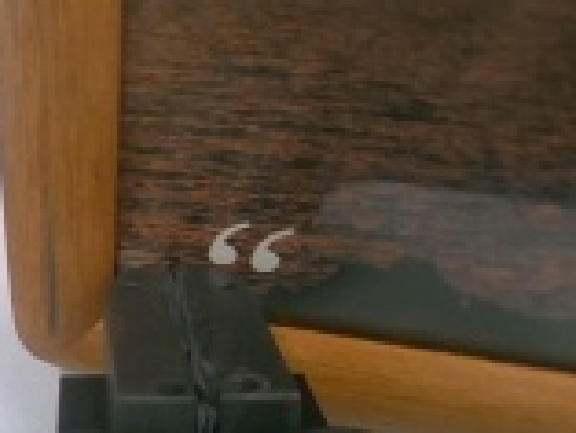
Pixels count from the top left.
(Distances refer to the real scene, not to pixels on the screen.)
The segment joining the spot at [196, 144] and the spot at [240, 387] has a length of 4.1 cm.
Looking at the spot at [240, 387] and the spot at [566, 284], the camera sits closer to the spot at [240, 387].
In this image, the depth of the spot at [196, 144] is roughly 10.7 cm.
The range from the camera to the spot at [493, 394] is 9.8 cm.
The photo places the spot at [475, 321] at a depth of 9.9 cm.
The camera's distance to the spot at [67, 240] comes out to 8.8 cm.
From the viewpoint of this photo, the spot at [119, 328] is 8.4 cm away.
